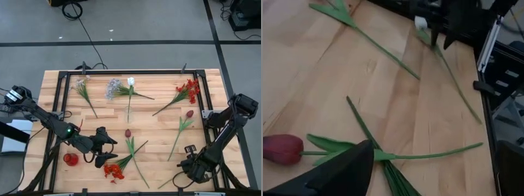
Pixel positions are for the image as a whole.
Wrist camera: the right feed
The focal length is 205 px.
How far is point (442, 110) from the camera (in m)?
0.399
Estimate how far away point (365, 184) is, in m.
0.094
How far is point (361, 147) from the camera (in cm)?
9.5
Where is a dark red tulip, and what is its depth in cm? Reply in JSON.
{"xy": [279, 150], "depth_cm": 21.7}
